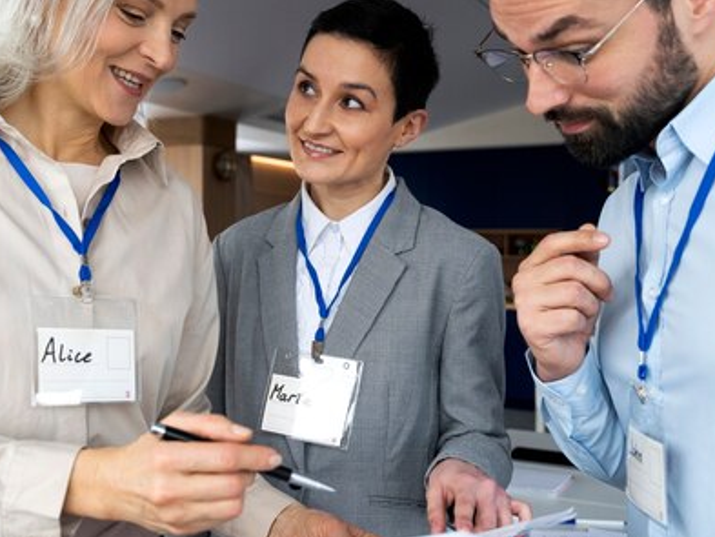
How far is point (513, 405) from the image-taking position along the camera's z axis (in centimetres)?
1142

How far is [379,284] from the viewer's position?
1.90 m

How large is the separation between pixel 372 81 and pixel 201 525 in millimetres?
1288

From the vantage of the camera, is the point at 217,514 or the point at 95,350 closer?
the point at 217,514

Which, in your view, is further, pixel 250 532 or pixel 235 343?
pixel 235 343

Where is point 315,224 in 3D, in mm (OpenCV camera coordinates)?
(-101, -104, 2052)

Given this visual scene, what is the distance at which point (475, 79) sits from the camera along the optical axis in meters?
9.75

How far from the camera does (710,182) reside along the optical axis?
119 cm

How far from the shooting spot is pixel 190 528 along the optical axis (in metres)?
1.01

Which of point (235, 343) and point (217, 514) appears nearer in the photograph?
point (217, 514)

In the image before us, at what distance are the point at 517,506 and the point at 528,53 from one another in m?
0.76

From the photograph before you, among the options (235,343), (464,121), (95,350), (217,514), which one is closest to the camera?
(217,514)

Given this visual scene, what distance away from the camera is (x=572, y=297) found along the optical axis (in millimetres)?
1260

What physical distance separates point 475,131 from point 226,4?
690cm

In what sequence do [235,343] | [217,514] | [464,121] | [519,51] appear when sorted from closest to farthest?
[217,514], [519,51], [235,343], [464,121]

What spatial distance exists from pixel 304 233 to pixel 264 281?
0.16 m

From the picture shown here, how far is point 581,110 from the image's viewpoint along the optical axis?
132 centimetres

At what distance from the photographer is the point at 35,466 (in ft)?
3.25

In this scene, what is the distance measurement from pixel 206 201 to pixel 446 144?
15.9 ft

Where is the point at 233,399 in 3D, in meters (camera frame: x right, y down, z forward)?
(-0.28, 0.30, 1.95)

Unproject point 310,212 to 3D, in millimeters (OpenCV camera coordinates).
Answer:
(-115, -136, 2065)

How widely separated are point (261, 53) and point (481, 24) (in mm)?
2137

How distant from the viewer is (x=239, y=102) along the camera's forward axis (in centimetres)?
784
